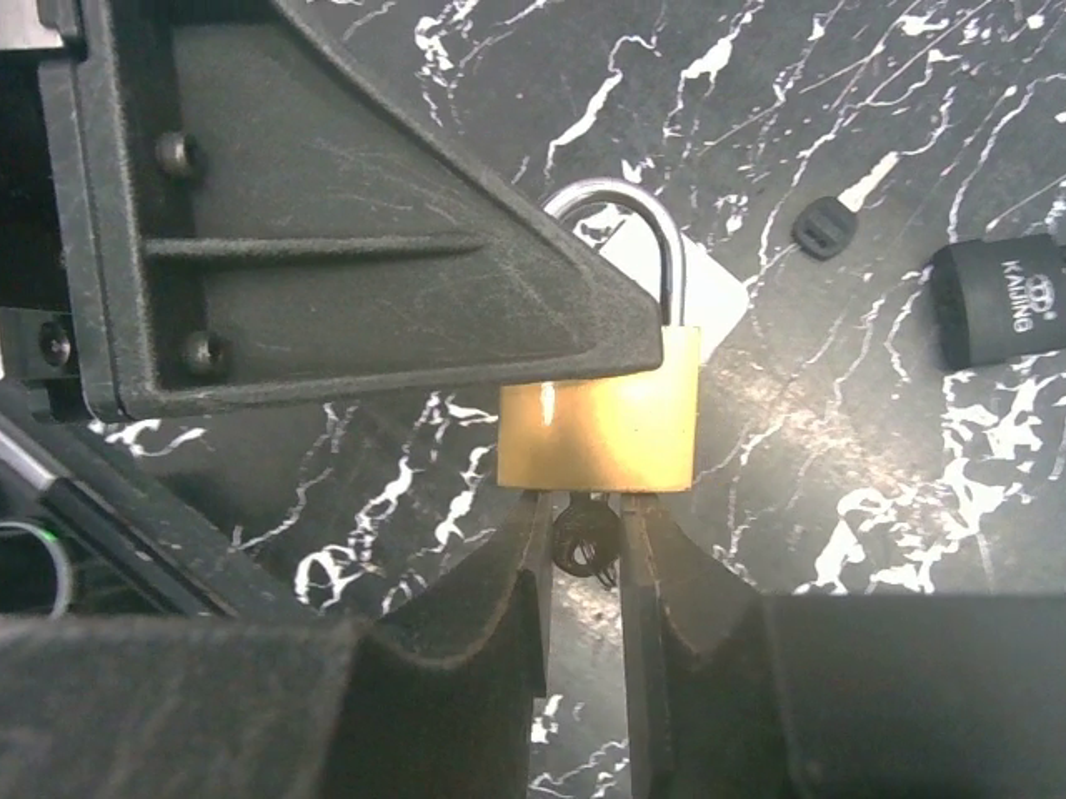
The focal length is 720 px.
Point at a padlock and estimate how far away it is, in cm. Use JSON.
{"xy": [1006, 317], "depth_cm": 31.3}
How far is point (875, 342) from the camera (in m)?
0.345
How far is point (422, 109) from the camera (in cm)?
37.5
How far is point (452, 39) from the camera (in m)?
0.375
